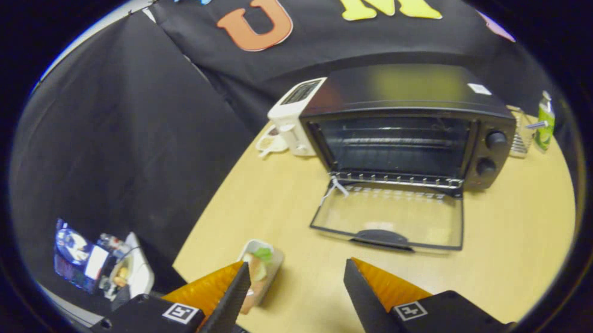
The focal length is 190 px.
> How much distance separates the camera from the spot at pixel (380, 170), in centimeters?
Its depth is about 35.4 cm.
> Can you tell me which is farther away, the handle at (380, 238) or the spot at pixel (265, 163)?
The spot at pixel (265, 163), it's more distant.
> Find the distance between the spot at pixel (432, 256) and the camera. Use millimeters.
The camera is 223 mm from the spot at pixel (432, 256).
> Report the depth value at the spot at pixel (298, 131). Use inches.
17.4 in from the camera.
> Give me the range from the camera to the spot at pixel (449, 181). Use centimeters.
I'd estimate 26.6 cm.
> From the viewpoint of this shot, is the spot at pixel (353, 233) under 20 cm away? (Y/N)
N.
